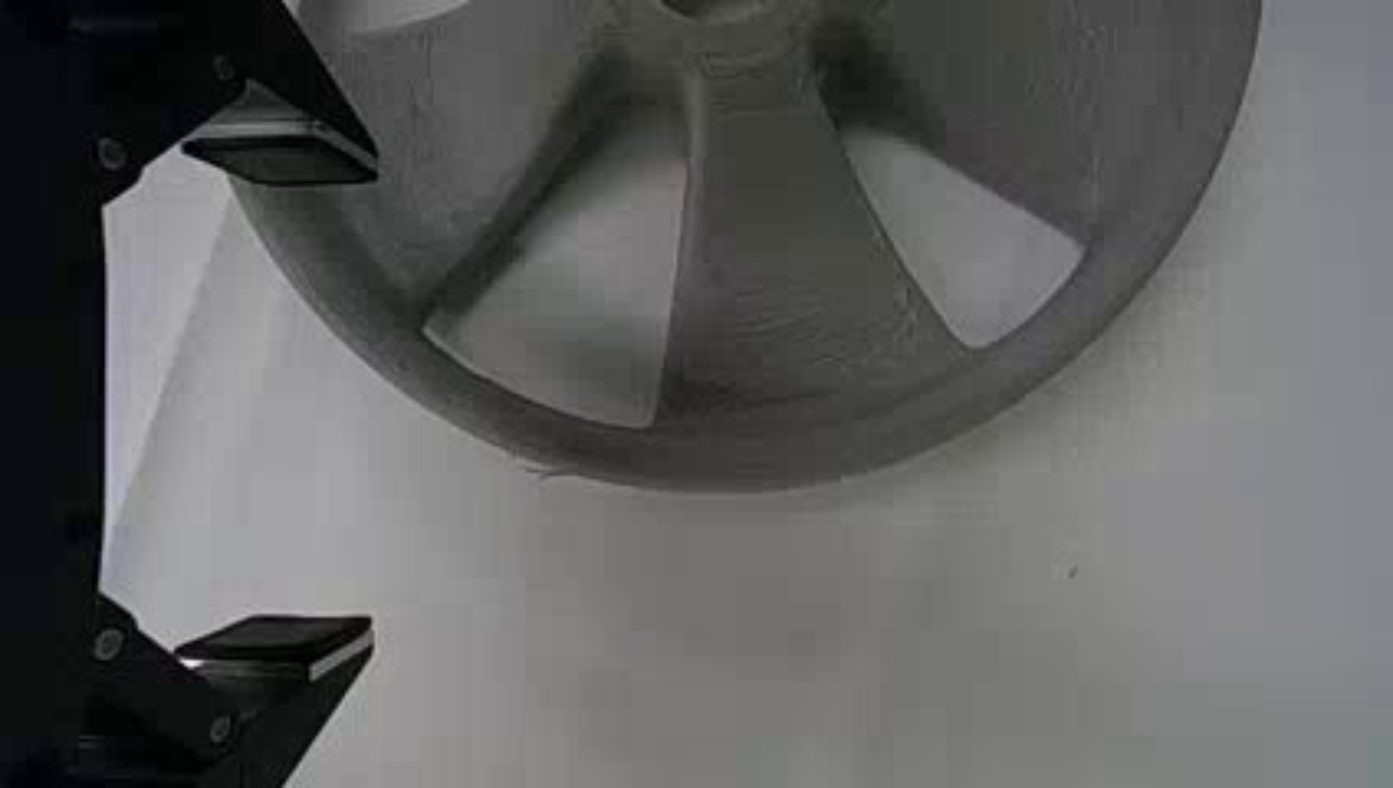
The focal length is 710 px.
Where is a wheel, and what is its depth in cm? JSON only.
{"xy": [1072, 96], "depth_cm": 21.2}
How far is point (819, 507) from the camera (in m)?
0.227
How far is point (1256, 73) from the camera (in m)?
0.235
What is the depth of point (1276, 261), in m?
0.227
